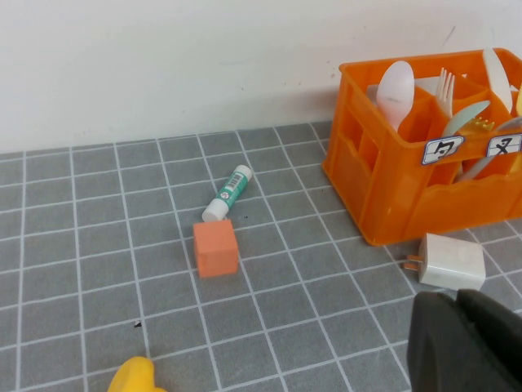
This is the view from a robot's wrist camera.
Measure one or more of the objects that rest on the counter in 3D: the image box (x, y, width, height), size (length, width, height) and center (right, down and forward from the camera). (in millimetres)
orange cube: [193, 220, 46, 58], [38, 37, 37], [-43, 52, 461] mm

